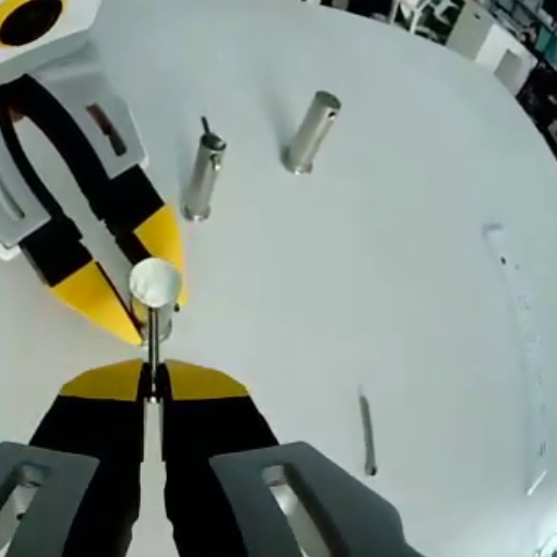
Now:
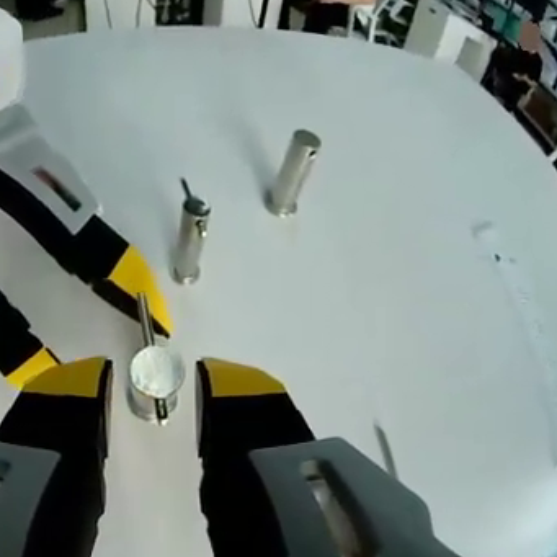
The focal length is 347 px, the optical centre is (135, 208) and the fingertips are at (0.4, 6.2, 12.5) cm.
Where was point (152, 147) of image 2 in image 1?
[181, 93]
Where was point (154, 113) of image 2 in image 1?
[186, 62]
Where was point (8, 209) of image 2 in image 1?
[55, 141]
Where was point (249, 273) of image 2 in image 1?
[257, 220]
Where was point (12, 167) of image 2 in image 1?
[66, 98]
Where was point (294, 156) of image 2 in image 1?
[314, 115]
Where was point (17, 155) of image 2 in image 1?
[73, 88]
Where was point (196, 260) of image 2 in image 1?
[208, 199]
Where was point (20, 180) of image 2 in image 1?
[72, 113]
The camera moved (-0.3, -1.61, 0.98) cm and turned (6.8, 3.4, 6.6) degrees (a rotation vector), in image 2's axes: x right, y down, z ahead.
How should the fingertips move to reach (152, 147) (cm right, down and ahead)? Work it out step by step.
In image 1: (181, 93)
Lens distortion: too large to triangulate
Estimated depth ≈ 29.1 cm
Right of the camera = (x - centre x) × depth / focal length = (152 - 135) × 29.1 / 347 = 1.4 cm
Down from the camera = (y - centre y) × depth / focal length = (147 - 208) × 29.1 / 347 = -5.1 cm
From the fingertips = (right, down, depth) - fingertips = (1.4, -5.1, 29.1) - (0.4, 6.2, 12.5) = (1.0, -11.3, 16.6) cm
Is that point where the fingertips would close? no
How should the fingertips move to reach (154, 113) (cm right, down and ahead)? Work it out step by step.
In image 1: (186, 62)
Lens distortion: small
Corrected for the turn = (186, 62) rotated by (-6.8, -3.4, -6.6) degrees = (149, 106)
Shift in y = 106 - 113 = -7 px, too small to triangulate
Estimated depth ≈ 32.4 cm
Right of the camera ≈ 1.8 cm
Down from the camera ≈ -9.1 cm
From the fingertips = (right, down, depth) - fingertips = (1.8, -9.1, 32.4) - (0.4, 6.2, 12.5) = (1.4, -15.3, 19.9) cm
Is that point where the fingertips would close? no
